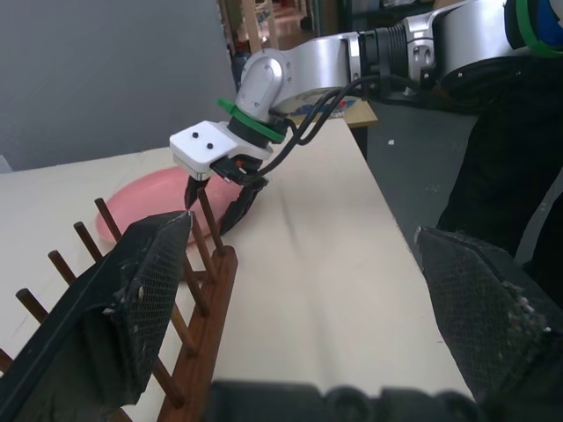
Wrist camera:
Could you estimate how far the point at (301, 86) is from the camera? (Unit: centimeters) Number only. 30.3
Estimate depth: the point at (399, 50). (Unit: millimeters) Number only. 280
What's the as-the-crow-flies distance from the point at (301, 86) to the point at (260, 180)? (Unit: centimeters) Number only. 10.7
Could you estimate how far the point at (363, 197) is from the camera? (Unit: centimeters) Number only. 41.2
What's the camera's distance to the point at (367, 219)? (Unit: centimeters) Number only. 37.9
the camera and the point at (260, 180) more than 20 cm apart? Yep.
